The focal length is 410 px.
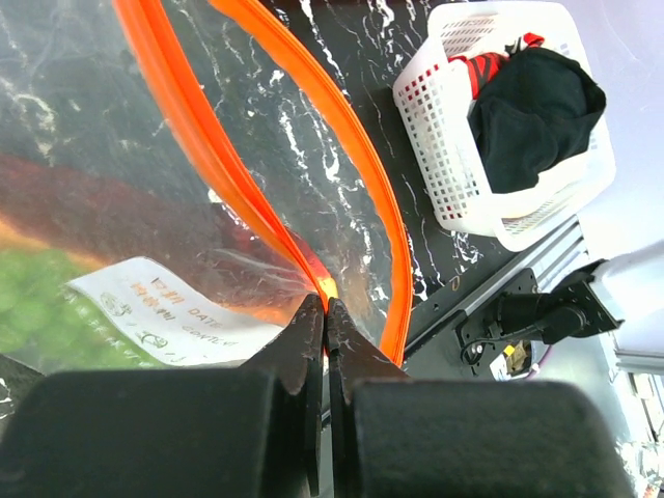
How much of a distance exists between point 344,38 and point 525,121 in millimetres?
222

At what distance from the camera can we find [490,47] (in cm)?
49.7

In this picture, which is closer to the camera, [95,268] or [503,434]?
[503,434]

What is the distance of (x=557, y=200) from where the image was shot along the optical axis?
1.739ft

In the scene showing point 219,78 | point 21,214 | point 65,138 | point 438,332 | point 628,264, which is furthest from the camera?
point 438,332

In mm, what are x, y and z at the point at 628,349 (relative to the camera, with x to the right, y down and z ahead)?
(567, 185, 769)

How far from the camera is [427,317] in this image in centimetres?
49.8

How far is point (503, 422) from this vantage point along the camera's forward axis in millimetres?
33

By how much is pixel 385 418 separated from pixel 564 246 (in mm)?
784

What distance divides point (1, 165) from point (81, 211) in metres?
0.054

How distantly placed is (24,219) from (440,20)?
1.298ft

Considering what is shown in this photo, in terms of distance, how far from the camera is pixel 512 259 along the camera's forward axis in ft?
2.001

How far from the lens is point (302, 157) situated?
41.3 centimetres

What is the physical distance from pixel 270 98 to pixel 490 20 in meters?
0.279

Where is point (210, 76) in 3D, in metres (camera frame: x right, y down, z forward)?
(-0.113, -0.162, 0.367)

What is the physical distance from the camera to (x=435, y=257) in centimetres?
50.5

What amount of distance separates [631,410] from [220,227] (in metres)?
0.869

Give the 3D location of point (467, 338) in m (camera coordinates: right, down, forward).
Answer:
(0.170, 0.109, 0.512)

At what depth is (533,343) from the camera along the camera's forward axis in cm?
61.1

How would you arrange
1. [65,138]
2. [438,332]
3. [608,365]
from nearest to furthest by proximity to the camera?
[65,138] < [438,332] < [608,365]

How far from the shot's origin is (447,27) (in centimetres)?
42.1

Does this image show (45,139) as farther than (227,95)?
No
